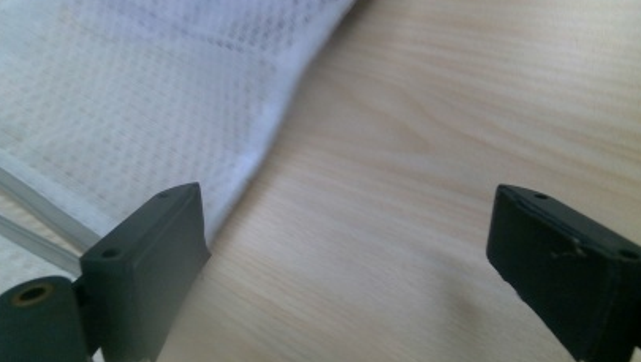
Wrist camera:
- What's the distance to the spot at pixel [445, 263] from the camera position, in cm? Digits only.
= 13.1
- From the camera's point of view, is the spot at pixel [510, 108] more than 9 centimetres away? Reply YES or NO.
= YES.
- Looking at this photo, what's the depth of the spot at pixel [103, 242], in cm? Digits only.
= 6.5
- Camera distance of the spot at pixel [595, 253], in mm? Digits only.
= 62
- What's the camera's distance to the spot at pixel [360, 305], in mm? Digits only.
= 131
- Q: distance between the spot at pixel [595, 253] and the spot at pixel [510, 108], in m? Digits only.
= 0.115
